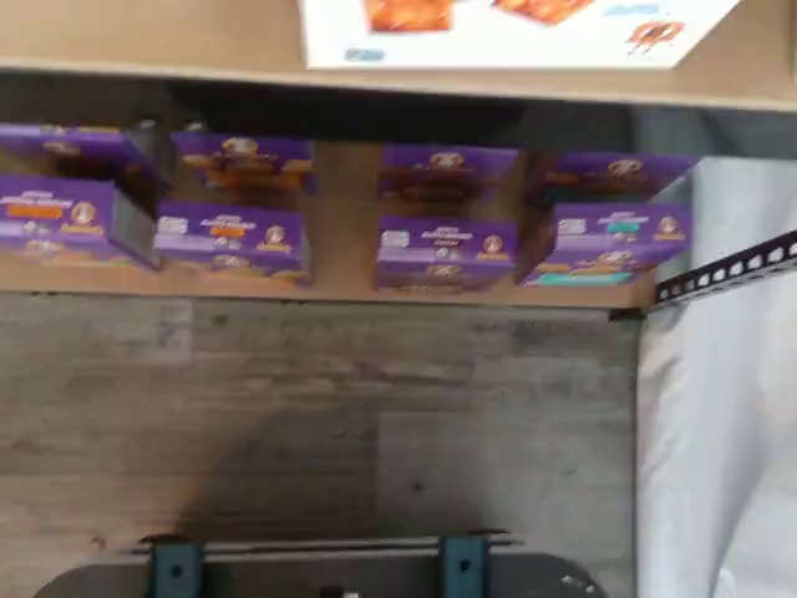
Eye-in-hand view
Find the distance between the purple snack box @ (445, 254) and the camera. 29.3 inches
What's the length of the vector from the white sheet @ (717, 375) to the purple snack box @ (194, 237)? 26.1 inches
